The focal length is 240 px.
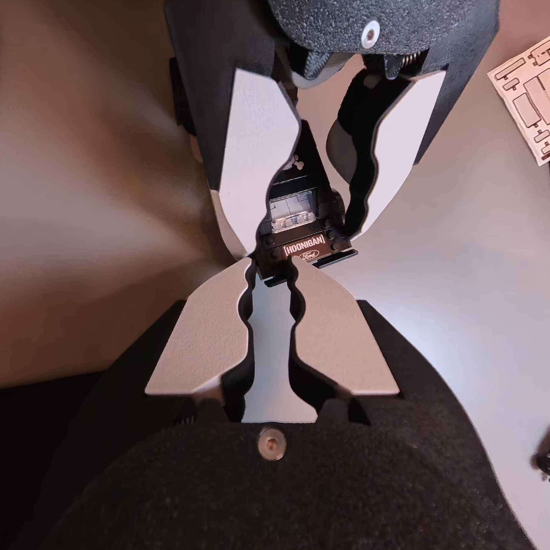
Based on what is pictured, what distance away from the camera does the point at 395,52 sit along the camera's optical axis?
77mm

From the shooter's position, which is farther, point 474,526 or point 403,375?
point 403,375

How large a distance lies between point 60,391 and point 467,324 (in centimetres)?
29.1

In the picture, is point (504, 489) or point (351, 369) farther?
point (504, 489)

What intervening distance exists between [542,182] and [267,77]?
1.063 ft

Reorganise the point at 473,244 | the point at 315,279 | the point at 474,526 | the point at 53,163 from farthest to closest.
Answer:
the point at 473,244, the point at 53,163, the point at 315,279, the point at 474,526

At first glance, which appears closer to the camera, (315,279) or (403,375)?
(403,375)

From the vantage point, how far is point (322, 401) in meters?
0.070

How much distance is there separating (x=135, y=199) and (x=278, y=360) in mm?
146

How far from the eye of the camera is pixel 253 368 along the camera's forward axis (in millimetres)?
77

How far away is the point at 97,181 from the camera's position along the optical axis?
0.154 meters

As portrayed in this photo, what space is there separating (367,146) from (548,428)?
0.301m

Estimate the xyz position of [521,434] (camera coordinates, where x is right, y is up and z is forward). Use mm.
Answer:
(212, -137, 209)

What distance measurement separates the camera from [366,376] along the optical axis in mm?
67

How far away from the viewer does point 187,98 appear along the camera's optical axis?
0.072m

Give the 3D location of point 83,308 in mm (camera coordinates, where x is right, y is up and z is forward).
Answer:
(-117, -21, 145)

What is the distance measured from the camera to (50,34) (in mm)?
156

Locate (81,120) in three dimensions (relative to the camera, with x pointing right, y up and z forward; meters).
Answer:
(-0.127, 0.101, 0.155)

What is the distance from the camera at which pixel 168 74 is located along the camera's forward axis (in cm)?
17.2

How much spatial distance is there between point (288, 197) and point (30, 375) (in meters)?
0.181

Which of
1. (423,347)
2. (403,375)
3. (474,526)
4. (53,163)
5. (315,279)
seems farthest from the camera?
(423,347)

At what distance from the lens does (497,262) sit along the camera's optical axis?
0.223 metres

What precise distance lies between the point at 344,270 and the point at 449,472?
0.147m
